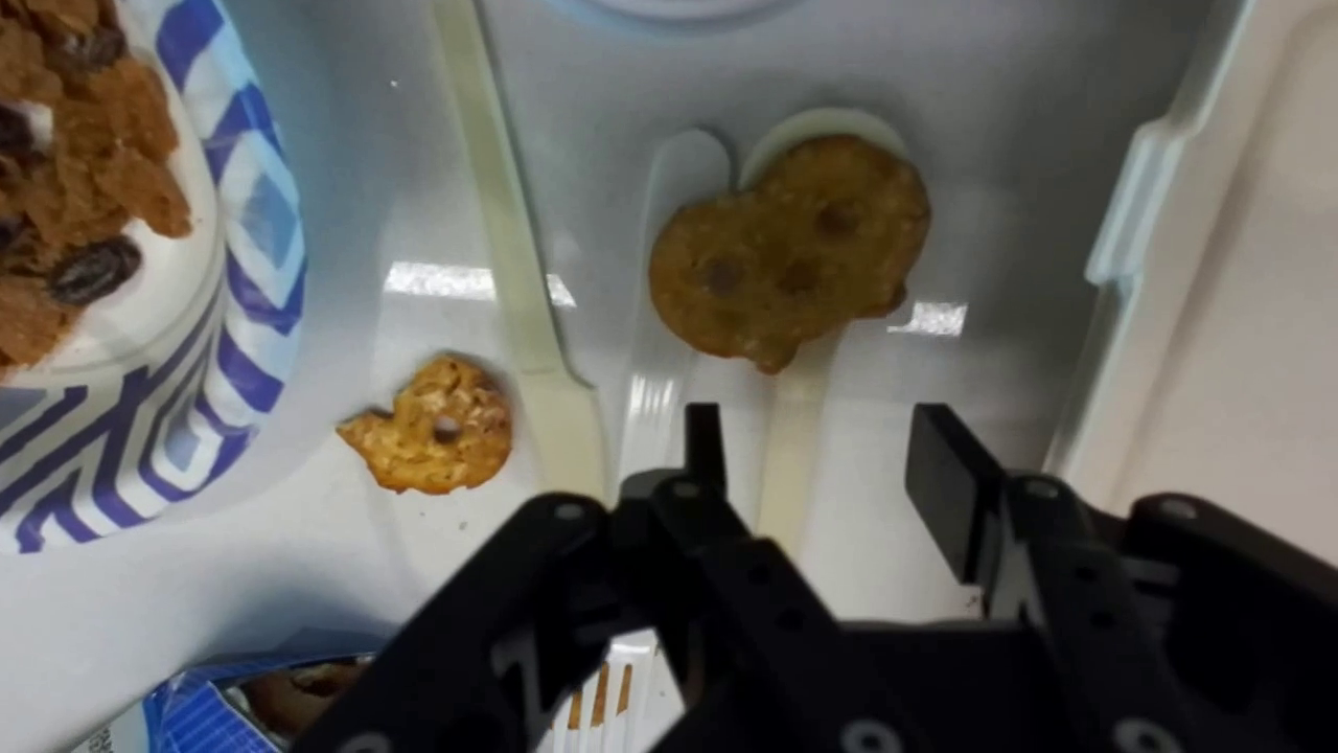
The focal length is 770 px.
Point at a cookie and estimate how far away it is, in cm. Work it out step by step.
Position in the image: (424, 456)
Endpoints: (403, 390), (472, 487)
Span in the image = √((472 − 403)² + (487 − 390)²) = 119 px
Real span ≈ 2.9 cm
Depth = focal length × real span / span in the image = 770 × 2.9 / 119 = 18.8 cm
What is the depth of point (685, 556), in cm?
10.3
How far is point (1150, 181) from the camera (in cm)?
14.4
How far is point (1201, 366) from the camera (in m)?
0.186
